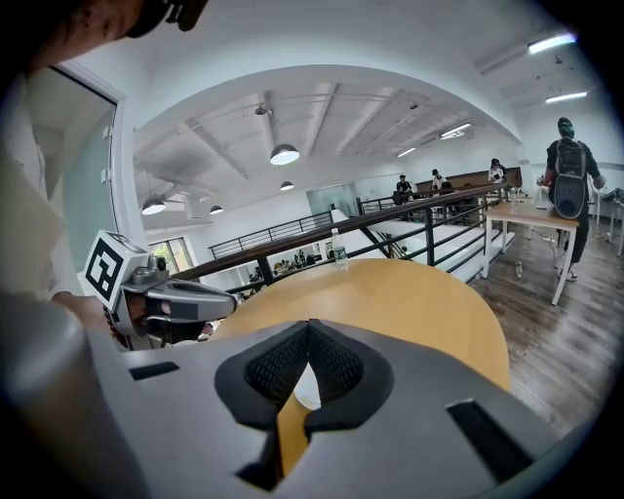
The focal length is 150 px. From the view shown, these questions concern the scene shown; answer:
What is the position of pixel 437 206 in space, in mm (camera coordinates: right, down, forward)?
(1070, -346, 1015)

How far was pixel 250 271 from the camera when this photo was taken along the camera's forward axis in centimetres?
577.3

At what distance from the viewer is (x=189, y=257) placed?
4851mm

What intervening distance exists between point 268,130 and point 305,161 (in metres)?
2.483

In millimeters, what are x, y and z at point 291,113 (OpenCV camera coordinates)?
(-528, -3337, 2933)

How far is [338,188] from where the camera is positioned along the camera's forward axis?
5.978m

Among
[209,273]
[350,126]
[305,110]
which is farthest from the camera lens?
[350,126]

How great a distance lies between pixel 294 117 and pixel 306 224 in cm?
376.8

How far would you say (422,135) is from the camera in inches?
154.22

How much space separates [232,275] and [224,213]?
2.521 metres

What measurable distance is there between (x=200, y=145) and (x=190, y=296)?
429.4cm

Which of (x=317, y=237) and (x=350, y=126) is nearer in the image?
(x=317, y=237)

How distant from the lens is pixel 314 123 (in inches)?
137.35

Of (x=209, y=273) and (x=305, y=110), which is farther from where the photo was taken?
(x=305, y=110)

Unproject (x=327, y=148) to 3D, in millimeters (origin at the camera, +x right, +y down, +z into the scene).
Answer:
(603, -3948, 5285)

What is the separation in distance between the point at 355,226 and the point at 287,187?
4.656m

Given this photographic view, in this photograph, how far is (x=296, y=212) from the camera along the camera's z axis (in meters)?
5.817

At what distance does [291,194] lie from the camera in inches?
221.59

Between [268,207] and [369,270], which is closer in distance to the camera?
[369,270]

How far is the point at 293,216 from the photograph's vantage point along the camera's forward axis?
5.828 metres

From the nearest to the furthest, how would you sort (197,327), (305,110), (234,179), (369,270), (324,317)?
(197,327)
(324,317)
(369,270)
(305,110)
(234,179)

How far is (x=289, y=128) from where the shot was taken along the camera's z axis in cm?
354.4

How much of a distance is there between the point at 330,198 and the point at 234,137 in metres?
4.143
